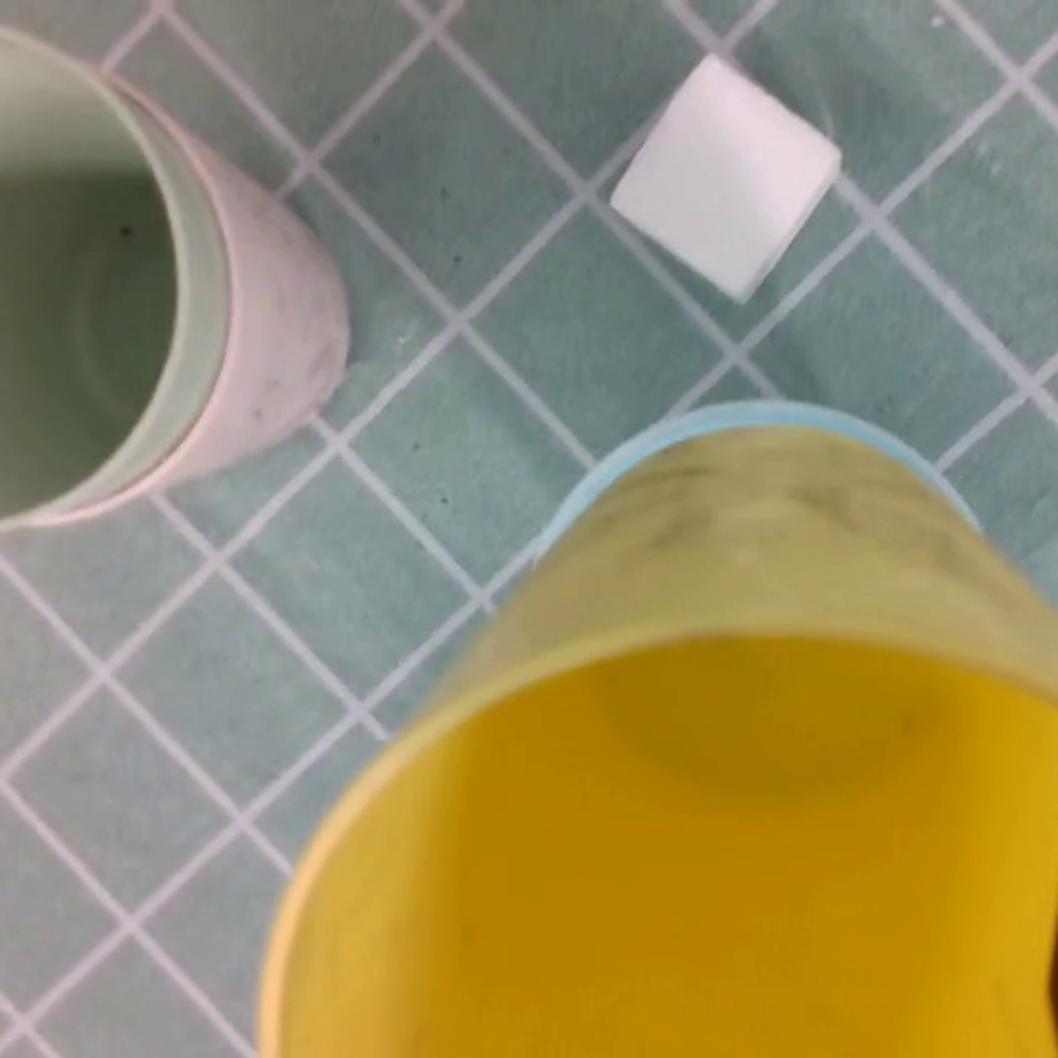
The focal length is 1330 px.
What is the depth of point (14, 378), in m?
0.275
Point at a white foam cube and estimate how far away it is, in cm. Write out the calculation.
Pixel: (728, 177)
Edges: (671, 253), (780, 103)
Apparent size = sqrt((780 - 671)^2 + (253 - 103)^2) = 185 px
Physical size ≈ 3.8 cm
Depth = focal length * physical size / apparent size = 1330 * 3.8 / 185 = 27.3 cm
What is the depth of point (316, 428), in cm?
33.9
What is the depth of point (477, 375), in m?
0.334
